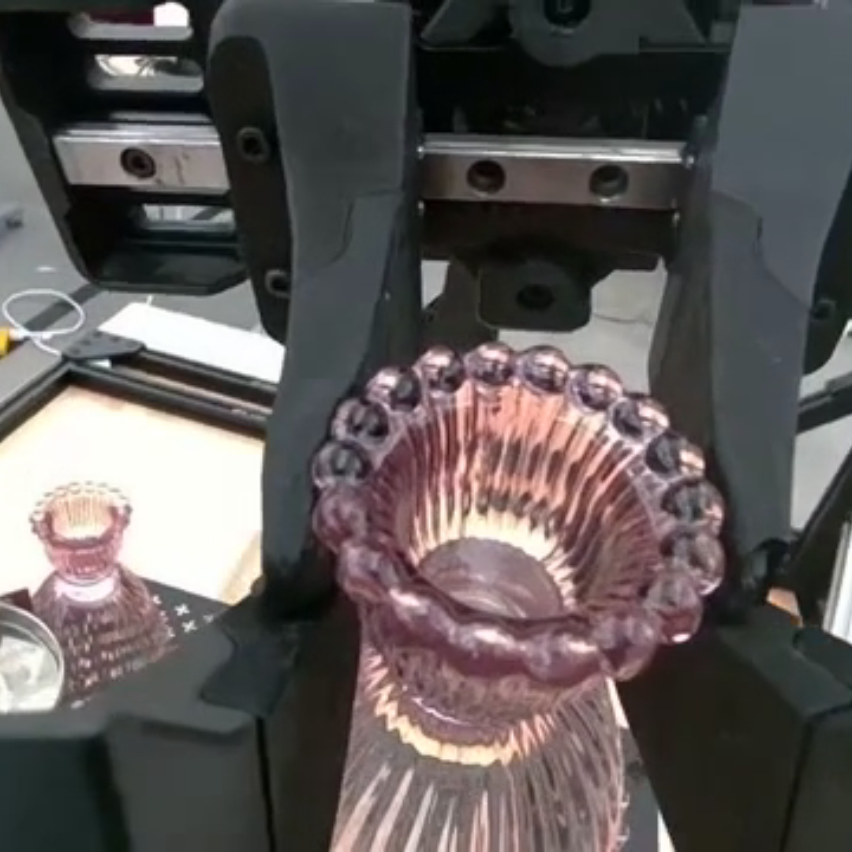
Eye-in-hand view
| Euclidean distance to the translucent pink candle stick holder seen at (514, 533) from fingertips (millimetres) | 15 |
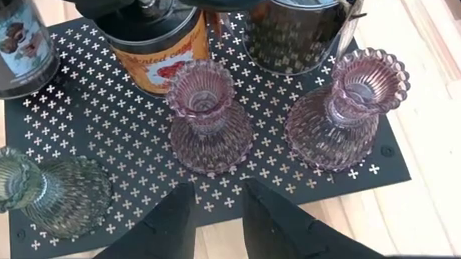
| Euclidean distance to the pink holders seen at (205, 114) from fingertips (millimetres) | 81 |
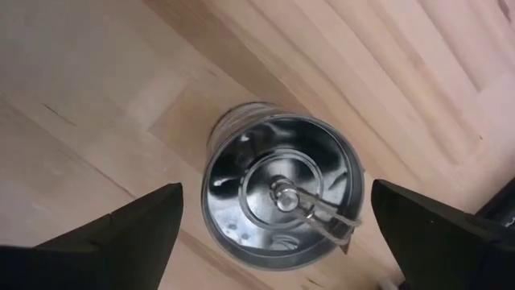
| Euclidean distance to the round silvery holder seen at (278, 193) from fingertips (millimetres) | 9 |
